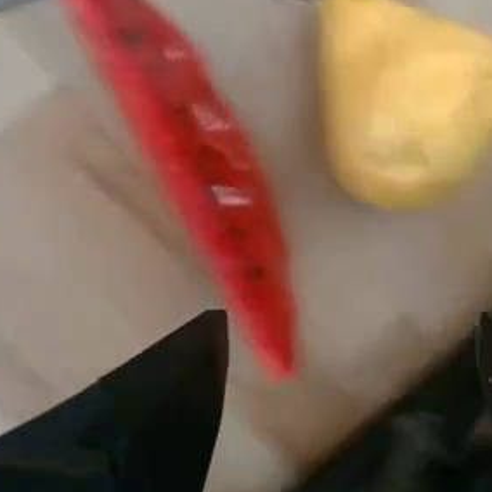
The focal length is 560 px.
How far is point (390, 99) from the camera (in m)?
0.190
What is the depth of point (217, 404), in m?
0.095
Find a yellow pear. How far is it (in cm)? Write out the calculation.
Pixel: (414, 70)
Edge pixels: (416, 9), (416, 207)
Size in pixels = 207 - 9 = 198 px
Actual size ≈ 7.0 cm
Distance = focal length * actual size / size in pixels = 560 * 7.0 / 198 = 19.8 cm
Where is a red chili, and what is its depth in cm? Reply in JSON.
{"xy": [222, 189], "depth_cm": 18.9}
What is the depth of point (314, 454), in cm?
27.4
